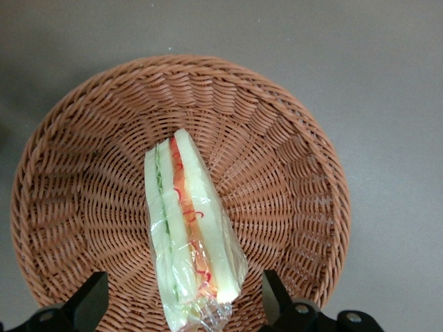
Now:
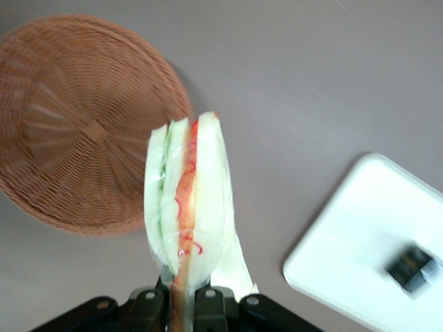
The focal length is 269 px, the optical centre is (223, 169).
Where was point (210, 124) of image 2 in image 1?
moved
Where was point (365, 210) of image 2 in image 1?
out of view
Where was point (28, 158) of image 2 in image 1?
[79, 244]
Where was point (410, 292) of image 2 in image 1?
out of view
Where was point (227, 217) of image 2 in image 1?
moved
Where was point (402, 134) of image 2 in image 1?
out of view
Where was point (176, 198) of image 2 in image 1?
moved
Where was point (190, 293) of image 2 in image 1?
moved
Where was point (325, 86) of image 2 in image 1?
out of view
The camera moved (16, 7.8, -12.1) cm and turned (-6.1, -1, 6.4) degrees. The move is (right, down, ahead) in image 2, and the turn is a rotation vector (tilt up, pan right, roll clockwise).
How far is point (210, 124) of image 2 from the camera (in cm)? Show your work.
Match in image 1: it moved, so can't triangulate
Depth by eye ≈ 14.2 cm
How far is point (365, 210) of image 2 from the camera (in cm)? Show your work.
Match in image 1: out of view, so can't triangulate
Depth by eye ≈ 44.8 cm
